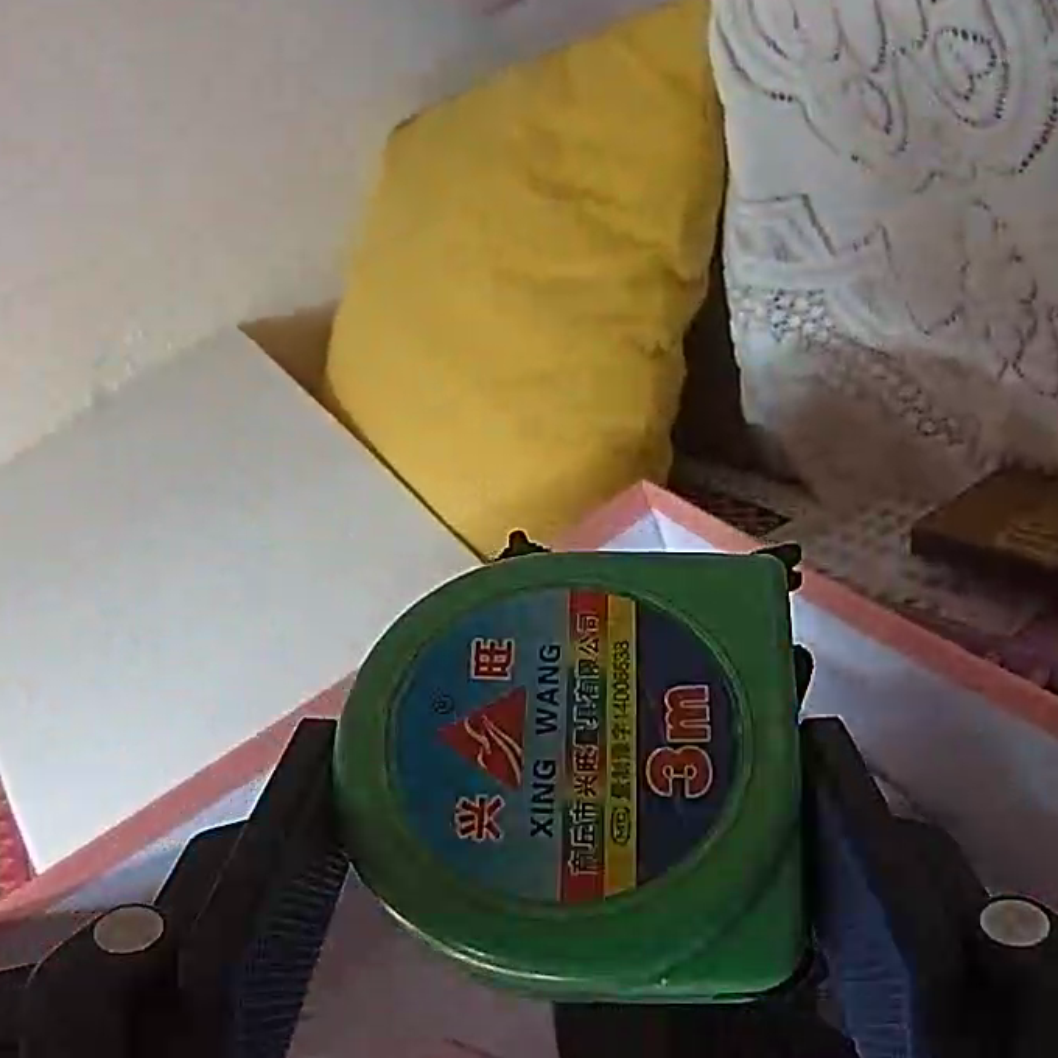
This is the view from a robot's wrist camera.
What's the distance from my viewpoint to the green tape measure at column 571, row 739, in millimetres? 105mm
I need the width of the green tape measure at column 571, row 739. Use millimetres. 53mm
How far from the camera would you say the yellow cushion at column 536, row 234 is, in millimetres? 551mm
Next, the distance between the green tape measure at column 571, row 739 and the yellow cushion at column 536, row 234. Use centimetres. 48.2cm
